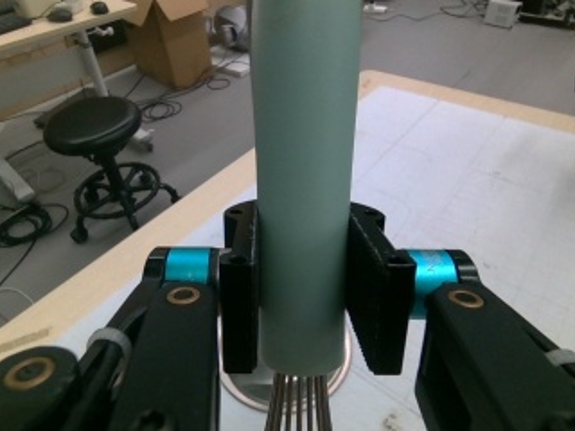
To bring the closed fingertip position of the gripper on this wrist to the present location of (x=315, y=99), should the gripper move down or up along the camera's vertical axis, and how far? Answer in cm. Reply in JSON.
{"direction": "up", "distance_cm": 3.1}

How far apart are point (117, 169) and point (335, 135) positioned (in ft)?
4.437

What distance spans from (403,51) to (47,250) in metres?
2.365

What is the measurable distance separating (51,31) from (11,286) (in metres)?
0.880

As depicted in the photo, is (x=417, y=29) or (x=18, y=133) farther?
(x=417, y=29)

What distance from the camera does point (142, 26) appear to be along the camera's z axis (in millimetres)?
2126

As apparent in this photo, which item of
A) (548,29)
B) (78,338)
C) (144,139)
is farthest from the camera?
(548,29)

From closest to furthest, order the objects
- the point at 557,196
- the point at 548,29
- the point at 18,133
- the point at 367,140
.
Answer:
the point at 557,196 → the point at 367,140 → the point at 18,133 → the point at 548,29

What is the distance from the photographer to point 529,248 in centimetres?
50.9

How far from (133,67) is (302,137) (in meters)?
2.854

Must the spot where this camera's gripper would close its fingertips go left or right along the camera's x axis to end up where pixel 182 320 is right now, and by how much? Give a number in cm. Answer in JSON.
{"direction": "left", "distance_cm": 1.9}

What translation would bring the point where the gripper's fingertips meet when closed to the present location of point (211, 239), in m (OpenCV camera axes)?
(-0.108, 0.027, 0.417)

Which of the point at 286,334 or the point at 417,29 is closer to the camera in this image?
the point at 286,334

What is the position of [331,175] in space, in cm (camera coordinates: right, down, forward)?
(1.0, -0.9, 8.8)

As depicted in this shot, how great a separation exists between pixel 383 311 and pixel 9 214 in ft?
5.951

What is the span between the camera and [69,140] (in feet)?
3.665

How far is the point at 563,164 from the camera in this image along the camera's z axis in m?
0.641

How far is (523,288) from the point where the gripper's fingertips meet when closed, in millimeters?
447

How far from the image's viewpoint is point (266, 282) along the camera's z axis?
0.096m

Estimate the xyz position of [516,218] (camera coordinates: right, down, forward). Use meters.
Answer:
(0.312, 0.004, 0.552)

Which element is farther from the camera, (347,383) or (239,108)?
(239,108)

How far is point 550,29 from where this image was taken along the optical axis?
2766mm

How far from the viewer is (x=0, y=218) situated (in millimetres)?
1482

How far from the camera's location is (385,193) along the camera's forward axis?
598mm

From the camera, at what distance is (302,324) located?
9.7 cm

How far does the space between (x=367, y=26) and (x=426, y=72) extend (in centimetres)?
92.6

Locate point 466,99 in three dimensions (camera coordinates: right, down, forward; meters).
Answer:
(0.364, -0.237, 0.817)
